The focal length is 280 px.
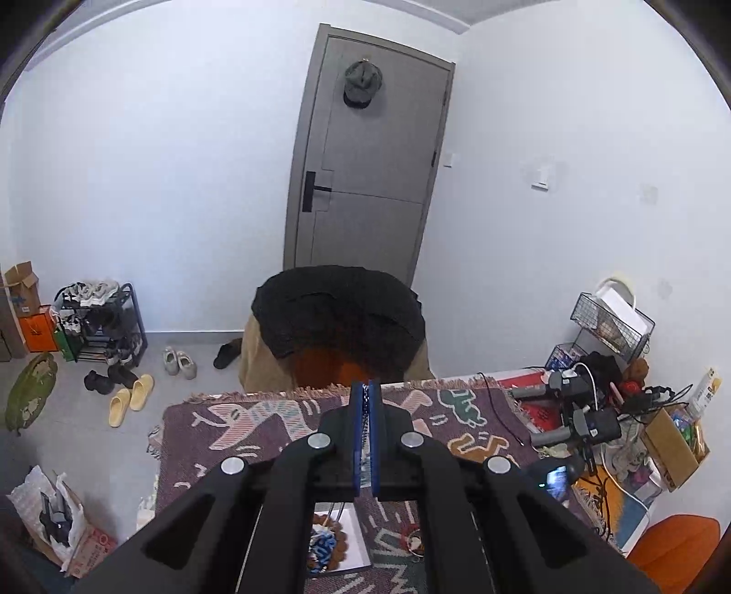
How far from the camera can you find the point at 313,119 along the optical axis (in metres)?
1.246

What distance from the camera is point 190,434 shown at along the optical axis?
0.409 meters

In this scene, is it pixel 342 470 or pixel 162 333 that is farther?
pixel 162 333

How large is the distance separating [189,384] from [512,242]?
184.8 cm

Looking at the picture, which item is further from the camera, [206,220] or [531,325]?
[206,220]

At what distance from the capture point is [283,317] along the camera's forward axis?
657mm

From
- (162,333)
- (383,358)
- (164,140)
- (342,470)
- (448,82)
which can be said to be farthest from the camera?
(162,333)

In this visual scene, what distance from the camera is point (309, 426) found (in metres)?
0.503

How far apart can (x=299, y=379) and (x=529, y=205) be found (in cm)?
111.3

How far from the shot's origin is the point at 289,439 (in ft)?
1.538

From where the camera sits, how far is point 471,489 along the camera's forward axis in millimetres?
67

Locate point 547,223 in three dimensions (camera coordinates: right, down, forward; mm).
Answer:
(728, -357, 911)

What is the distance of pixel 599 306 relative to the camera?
0.606 m

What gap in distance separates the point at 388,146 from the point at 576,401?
1.568 m

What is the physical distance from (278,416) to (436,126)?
1782 mm

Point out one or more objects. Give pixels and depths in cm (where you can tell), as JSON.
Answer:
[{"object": "white tray", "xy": [352, 539], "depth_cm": 31.4}, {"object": "thin black cable", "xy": [490, 400]}]

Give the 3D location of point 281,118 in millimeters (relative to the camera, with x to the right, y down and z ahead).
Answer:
(-452, -1045, 1191)

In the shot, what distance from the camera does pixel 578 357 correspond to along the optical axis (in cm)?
75.0
